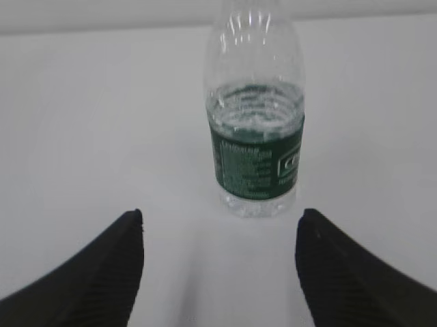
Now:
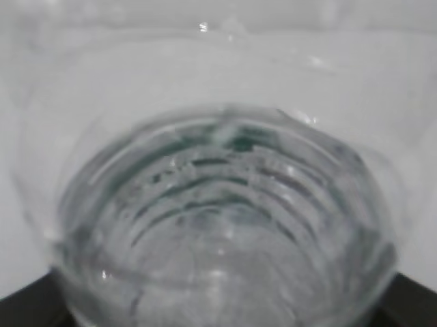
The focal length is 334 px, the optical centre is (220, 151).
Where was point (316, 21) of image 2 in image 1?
[315, 11]
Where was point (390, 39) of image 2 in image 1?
[368, 21]
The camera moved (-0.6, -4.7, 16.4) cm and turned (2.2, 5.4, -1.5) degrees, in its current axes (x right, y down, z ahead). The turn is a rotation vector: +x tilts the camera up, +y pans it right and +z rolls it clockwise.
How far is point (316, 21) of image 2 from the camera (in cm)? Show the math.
Match in image 1: (315, 11)
Lens distortion: small
Without the rotation = (315, 11) rotated by (-2.2, -5.4, 1.5) degrees = (284, 31)
Parallax in x = 284 - 316 = -32 px
Pixels from centre = 284 - 220 = 64 px
Depth = (focal length * move right - pixels from centre * move ahead) / parallax = (334 * (-0.6) - 64 * 16.4) / (-32) = (-200.4 - 1049.6) / (-32) = -1250 / (-32) = 39.1 cm
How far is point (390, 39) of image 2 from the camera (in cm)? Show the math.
Match in image 1: (368, 21)
Lens distortion: small
Without the rotation = (368, 21) rotated by (-2.2, -5.4, 1.5) degrees = (333, 43)
Parallax in x = 333 - 390 = -57 px
Pixels from centre = 333 - 220 = 113 px
Depth = (focal length * move right - pixels from centre * move ahead) / parallax = (334 * (-0.6) - 113 * 16.4) / (-57) = (-200.4 - 1853.2) / (-57) = -2053.6 / (-57) = 36.0 cm
